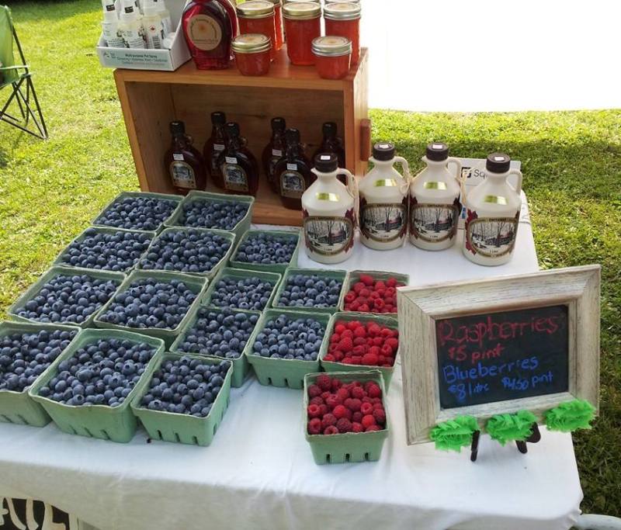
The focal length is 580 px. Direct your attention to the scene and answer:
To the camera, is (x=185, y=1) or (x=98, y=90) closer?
(x=185, y=1)

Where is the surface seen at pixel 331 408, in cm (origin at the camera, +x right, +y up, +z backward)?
(4, -25, -103)

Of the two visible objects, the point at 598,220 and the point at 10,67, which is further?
the point at 10,67

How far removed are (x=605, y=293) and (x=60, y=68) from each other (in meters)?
4.70

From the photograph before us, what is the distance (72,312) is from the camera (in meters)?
1.29

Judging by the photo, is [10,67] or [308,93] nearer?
[308,93]

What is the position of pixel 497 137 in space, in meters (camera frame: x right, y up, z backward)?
(1.13, 0.77, -3.51)

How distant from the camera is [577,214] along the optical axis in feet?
9.30

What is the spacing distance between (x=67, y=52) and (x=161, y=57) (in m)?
4.59

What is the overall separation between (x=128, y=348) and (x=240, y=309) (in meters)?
0.25

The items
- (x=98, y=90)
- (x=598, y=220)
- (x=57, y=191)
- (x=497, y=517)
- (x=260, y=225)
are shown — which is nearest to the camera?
(x=497, y=517)

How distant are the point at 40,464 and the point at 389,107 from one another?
2.32 meters

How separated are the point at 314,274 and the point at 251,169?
513mm

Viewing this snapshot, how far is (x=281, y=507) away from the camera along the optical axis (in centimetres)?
101

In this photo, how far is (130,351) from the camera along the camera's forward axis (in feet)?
3.76

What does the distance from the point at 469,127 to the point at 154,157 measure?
2.43 m

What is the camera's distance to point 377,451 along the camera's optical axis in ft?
3.28

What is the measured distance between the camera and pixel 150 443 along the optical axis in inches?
42.7

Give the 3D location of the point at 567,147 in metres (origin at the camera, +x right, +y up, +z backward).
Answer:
(1.49, 0.69, -3.38)

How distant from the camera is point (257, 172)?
5.83 feet

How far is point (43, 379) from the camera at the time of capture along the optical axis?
1.09 meters

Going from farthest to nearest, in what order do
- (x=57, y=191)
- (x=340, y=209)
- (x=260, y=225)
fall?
1. (x=57, y=191)
2. (x=260, y=225)
3. (x=340, y=209)

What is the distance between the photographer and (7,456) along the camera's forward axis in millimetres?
1085
